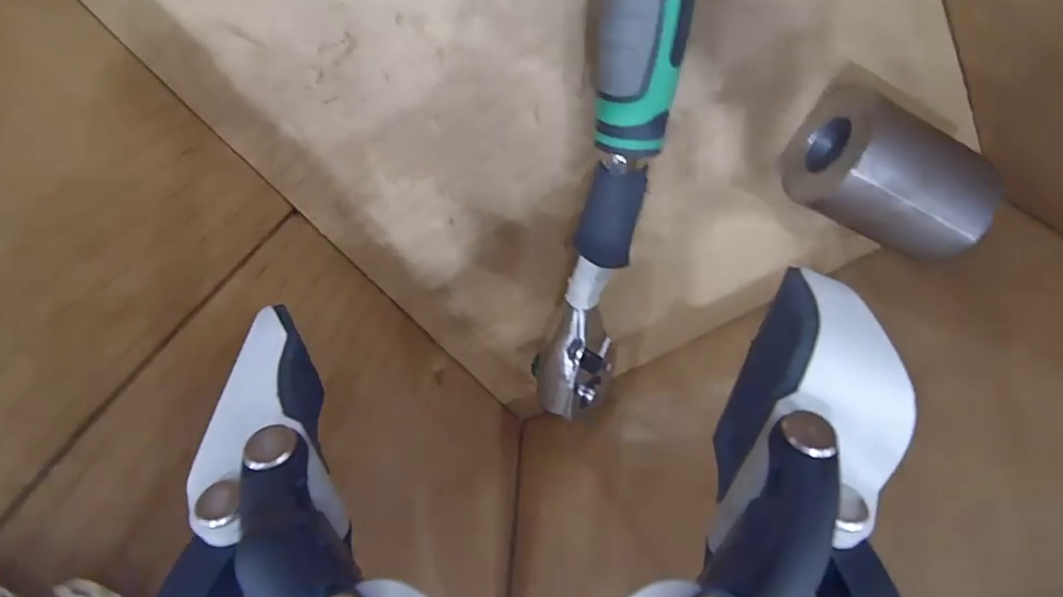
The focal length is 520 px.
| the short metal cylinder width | 4cm |
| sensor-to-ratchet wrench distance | 14cm |
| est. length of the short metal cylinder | 6cm |
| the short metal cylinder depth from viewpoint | 15cm |
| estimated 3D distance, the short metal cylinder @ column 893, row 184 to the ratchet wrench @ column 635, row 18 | 9cm |
